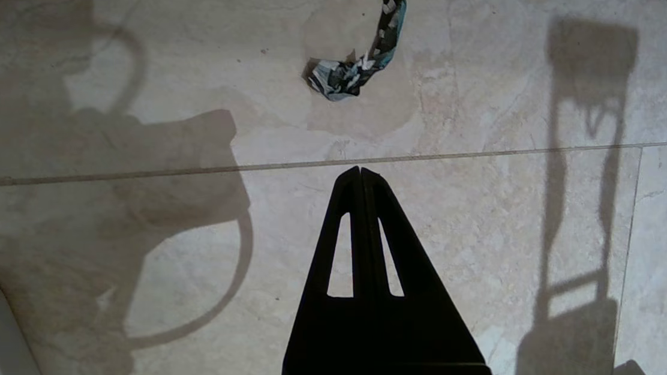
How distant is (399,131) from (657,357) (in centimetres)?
50.1

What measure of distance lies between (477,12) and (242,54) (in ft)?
0.535

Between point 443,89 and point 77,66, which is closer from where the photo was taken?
point 77,66

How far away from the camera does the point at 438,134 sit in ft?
0.833

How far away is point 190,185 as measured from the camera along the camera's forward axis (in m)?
0.178

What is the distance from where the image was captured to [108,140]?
0.159 metres

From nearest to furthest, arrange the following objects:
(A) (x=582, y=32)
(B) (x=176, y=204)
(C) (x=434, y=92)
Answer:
(B) (x=176, y=204) → (C) (x=434, y=92) → (A) (x=582, y=32)

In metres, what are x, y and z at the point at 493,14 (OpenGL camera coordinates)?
(0.107, 0.116, -0.265)

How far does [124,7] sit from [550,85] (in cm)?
29.4

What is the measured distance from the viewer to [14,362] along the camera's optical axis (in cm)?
15.0

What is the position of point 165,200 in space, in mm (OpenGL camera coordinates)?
(-76, -6, -175)

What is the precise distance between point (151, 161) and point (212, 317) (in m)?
0.081

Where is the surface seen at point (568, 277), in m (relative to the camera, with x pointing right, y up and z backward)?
(0.216, -0.083, -0.361)

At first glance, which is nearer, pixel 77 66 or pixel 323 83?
pixel 77 66

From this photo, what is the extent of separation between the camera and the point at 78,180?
156mm

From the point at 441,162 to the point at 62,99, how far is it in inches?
8.19

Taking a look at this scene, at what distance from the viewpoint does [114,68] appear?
6.17 inches

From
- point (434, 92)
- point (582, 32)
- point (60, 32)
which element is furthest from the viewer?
point (582, 32)

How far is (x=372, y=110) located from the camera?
0.737 feet

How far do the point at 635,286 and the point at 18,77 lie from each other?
21.63 inches

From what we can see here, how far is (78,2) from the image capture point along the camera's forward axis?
14.8 centimetres

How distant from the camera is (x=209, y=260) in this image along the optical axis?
18.7cm

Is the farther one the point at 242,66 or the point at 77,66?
the point at 242,66
